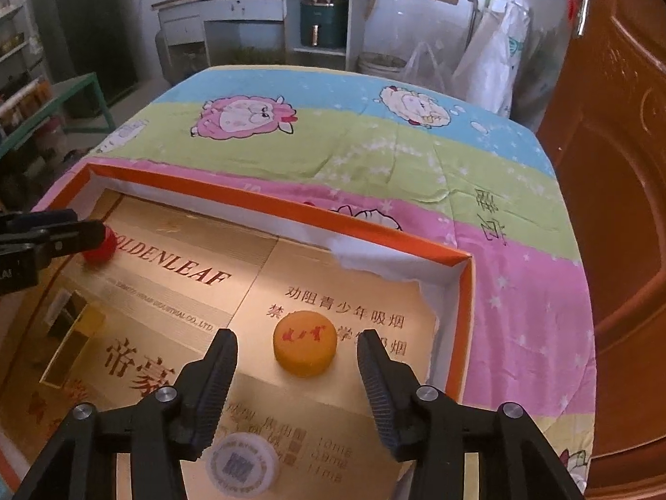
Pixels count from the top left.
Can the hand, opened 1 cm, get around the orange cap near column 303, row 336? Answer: no
